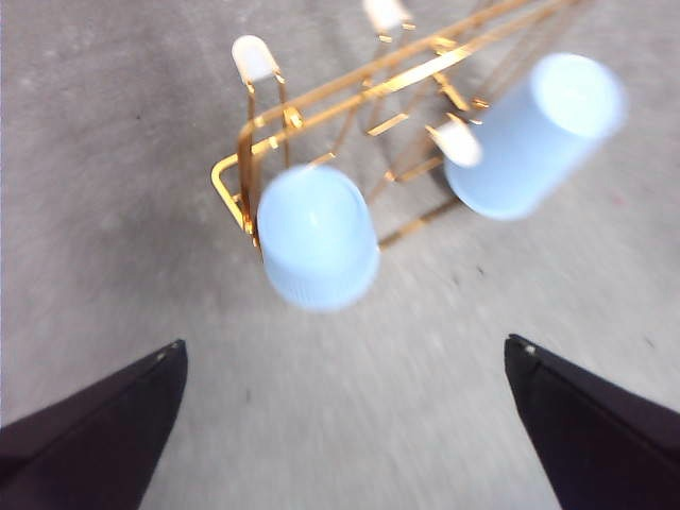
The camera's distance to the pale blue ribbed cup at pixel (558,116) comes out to 287 mm.
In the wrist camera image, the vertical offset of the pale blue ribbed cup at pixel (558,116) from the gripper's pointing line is 49 mm up.
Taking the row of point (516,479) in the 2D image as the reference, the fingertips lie above it.
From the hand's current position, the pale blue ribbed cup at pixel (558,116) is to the right.
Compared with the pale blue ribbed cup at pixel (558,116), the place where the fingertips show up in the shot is lower.
